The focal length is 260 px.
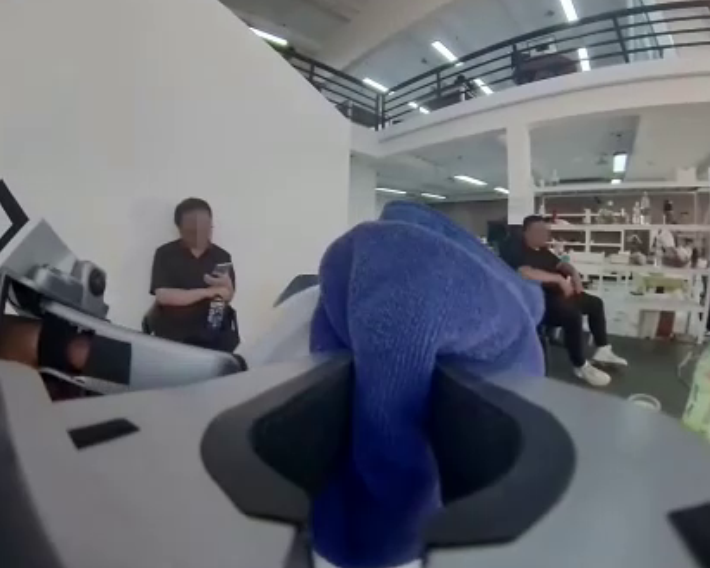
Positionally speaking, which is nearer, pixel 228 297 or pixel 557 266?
pixel 228 297

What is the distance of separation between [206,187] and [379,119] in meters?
3.770

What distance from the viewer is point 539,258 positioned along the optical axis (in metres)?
1.803

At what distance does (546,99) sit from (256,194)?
10.224 feet

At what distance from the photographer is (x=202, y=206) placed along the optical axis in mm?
1244

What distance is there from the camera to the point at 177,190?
4.355 feet

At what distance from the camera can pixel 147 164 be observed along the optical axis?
1.189 metres

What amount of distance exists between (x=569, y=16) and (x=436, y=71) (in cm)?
327.9

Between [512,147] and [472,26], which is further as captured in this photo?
[472,26]

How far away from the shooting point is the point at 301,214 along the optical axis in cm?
188.6

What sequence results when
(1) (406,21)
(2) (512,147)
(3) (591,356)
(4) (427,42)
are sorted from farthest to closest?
(4) (427,42) > (1) (406,21) > (2) (512,147) > (3) (591,356)

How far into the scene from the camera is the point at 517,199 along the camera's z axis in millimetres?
2502

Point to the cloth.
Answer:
(410,302)

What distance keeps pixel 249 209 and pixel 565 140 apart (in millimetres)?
4189

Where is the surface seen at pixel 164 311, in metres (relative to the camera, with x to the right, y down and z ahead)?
(-0.983, 0.180, 1.252)

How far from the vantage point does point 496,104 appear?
7.657 feet

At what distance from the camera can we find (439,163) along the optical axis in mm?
4795

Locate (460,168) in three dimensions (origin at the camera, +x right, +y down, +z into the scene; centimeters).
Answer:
(228.7, -246.8, 496.6)
